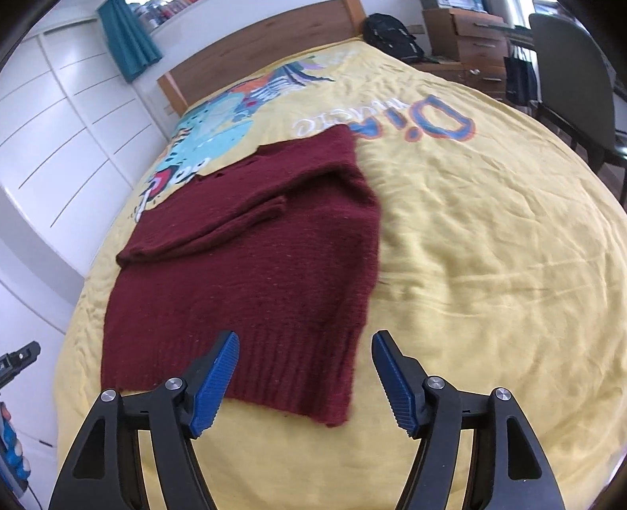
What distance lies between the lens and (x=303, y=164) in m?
0.33

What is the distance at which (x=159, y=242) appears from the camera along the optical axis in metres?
0.35

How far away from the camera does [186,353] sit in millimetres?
229

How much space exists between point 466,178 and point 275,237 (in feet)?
0.81

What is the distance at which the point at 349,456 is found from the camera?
0.441ft

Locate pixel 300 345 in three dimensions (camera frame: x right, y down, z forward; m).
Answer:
(-0.011, 0.076, 0.197)

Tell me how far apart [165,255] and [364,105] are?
53.6cm

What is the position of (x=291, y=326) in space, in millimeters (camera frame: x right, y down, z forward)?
(-20, 63, 210)

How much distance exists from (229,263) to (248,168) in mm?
195

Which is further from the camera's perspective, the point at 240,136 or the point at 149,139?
the point at 149,139

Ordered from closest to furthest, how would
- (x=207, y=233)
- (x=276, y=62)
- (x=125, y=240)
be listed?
(x=207, y=233), (x=125, y=240), (x=276, y=62)

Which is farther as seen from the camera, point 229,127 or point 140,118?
point 140,118

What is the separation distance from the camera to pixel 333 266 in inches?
9.05

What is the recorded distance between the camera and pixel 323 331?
19.8cm

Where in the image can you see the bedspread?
(491, 244)

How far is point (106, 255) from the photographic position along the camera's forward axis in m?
0.55

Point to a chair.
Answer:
[570, 73]

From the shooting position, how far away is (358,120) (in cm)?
44.1

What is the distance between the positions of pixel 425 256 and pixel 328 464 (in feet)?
0.65
